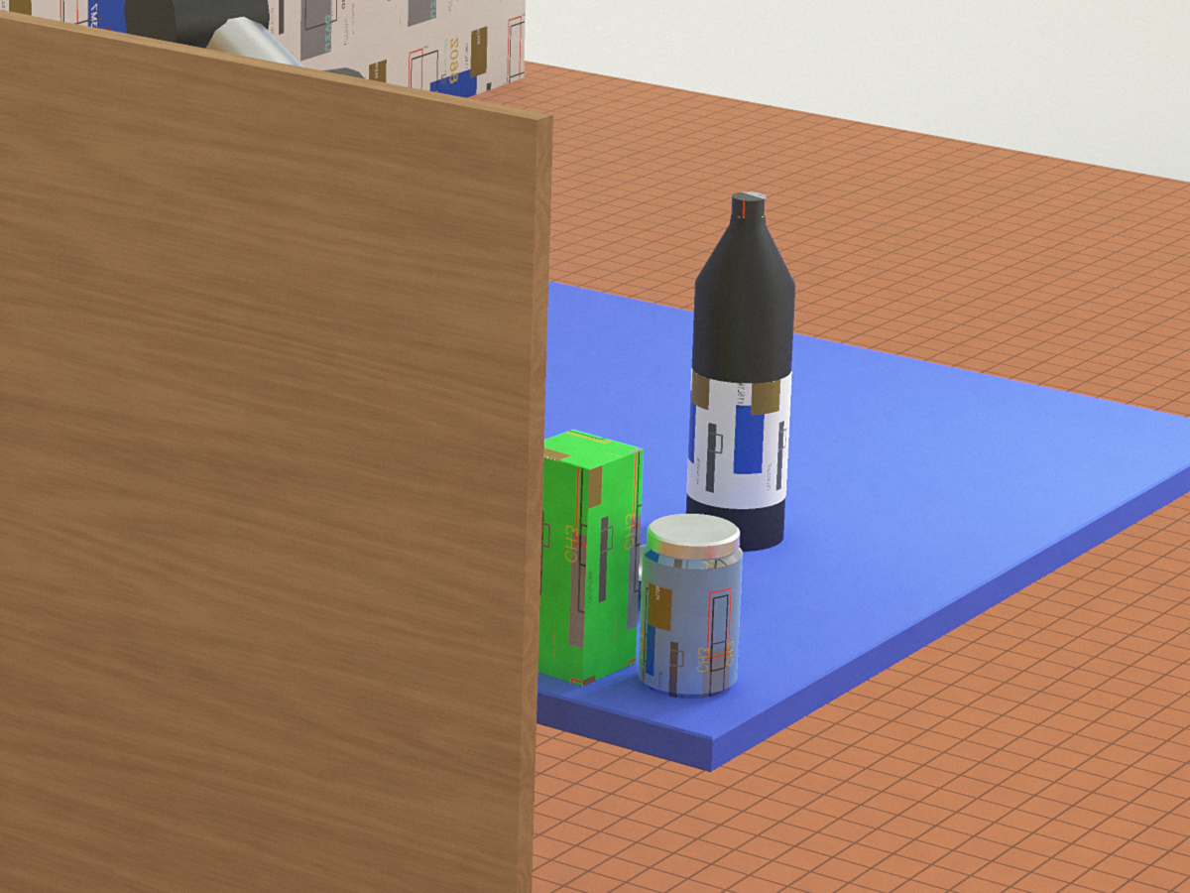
Q1. Find the distance between the jar located at 690,606 and the camera.
A1. Approx. 11.1 ft

Q2. Point 668,494 or point 292,531, farther from camera?
A2. Point 668,494

Q3. what is distance of the box located at 589,557 to the camera
A3. Approx. 11.1 ft

